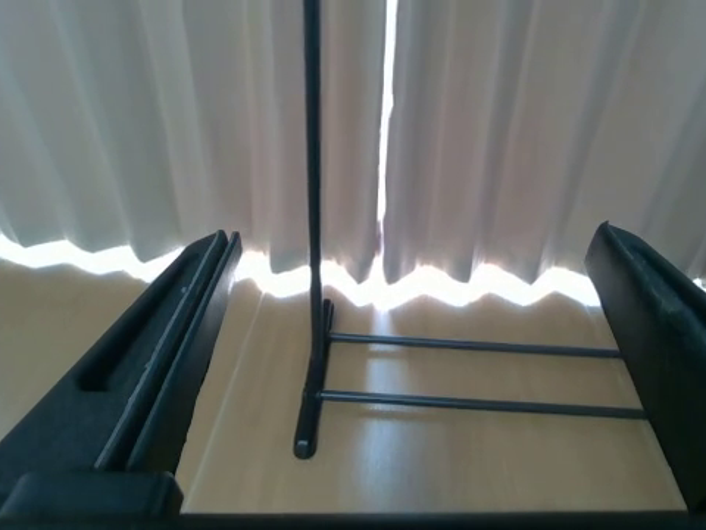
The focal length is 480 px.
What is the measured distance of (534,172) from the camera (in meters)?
1.015

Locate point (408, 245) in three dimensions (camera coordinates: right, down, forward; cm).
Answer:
(13.2, -5.0, 115.8)

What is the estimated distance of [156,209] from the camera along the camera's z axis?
118.4 cm

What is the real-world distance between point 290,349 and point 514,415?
0.479 meters

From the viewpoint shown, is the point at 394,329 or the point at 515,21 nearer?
the point at 515,21

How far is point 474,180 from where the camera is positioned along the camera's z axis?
103.1 cm

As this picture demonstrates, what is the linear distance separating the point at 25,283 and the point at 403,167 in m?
0.962

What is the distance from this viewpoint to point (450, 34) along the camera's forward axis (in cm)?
88.1

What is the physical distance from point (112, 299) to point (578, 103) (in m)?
1.113

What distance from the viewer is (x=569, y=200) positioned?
1043mm

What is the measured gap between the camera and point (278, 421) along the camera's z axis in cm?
90.0

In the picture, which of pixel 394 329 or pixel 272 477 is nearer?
pixel 272 477

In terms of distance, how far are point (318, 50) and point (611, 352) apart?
2.867 feet

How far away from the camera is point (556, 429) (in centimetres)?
89.3

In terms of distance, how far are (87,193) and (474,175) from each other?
2.981ft

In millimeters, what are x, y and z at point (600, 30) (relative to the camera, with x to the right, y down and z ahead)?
(444, -422, 830)

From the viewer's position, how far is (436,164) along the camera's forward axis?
1.039m

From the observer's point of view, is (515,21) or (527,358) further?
(527,358)

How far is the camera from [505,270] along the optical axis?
1.190 meters

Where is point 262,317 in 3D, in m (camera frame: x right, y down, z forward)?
(-0.210, 0.119, 1.115)

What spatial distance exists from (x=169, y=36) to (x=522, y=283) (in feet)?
3.126
